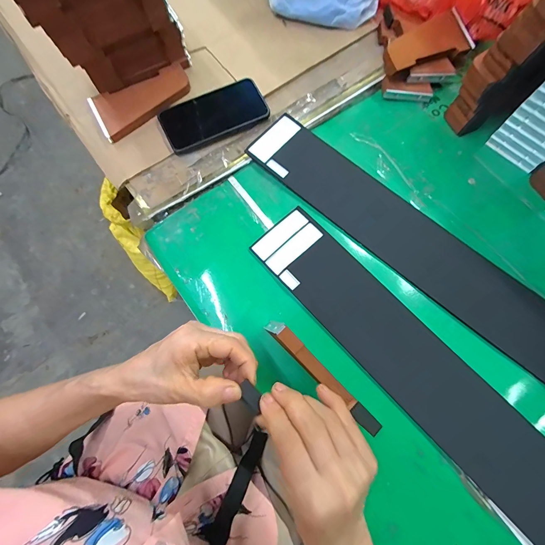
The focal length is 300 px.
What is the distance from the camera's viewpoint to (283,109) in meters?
0.490

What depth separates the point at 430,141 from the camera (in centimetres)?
48.7

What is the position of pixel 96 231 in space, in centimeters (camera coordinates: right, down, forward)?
(-65.6, -15.1, 112.7)

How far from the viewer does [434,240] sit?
45.1cm

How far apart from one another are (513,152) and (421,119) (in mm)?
147

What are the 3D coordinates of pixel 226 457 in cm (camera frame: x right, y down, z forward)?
(-6.6, 26.4, 43.1)

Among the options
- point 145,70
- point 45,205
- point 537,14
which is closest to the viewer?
point 537,14

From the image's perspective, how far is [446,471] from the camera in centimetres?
35.0

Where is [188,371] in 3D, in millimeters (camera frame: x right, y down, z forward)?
(-67, 78, 240)

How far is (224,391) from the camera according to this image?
0.226m

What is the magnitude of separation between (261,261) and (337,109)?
0.959 ft

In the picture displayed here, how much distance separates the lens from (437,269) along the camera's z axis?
1.506ft

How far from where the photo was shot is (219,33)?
0.535 meters

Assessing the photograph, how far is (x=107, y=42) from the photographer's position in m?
0.412

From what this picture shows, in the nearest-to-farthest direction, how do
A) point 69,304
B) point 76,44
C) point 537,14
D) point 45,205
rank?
point 537,14 < point 76,44 < point 69,304 < point 45,205

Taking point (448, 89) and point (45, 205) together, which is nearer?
point (448, 89)

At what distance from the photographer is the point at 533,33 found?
1.137 ft

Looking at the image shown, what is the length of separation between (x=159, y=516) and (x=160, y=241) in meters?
0.311

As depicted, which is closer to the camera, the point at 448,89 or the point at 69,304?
the point at 448,89

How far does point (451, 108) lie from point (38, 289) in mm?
1303

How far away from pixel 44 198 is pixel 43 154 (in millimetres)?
185

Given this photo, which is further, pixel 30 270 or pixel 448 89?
pixel 30 270

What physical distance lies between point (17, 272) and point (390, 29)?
4.548 ft
